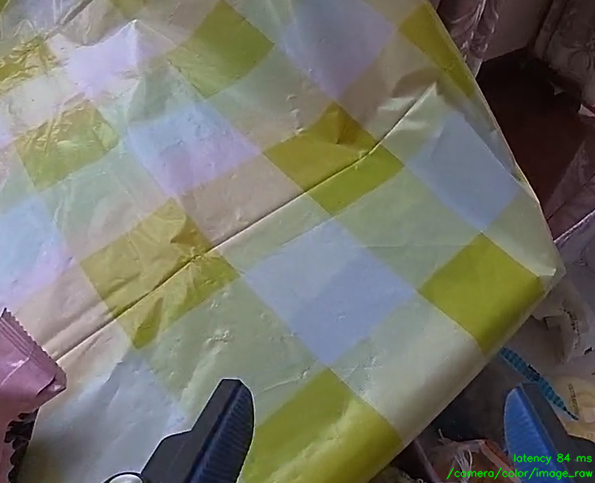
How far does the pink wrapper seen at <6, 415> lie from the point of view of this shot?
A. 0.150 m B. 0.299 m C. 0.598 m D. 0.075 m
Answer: A
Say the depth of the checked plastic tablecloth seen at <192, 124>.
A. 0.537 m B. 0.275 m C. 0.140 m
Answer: B
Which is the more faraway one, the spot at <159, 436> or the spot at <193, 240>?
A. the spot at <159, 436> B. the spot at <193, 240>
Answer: B
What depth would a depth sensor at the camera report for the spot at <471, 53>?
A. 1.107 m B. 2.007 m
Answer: A
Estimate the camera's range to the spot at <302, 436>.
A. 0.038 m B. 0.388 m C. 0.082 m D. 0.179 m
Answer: D
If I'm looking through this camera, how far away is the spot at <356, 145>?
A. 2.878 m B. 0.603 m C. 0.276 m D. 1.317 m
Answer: C
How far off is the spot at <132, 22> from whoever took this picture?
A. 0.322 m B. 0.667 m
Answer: A
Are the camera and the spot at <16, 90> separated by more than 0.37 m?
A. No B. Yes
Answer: A
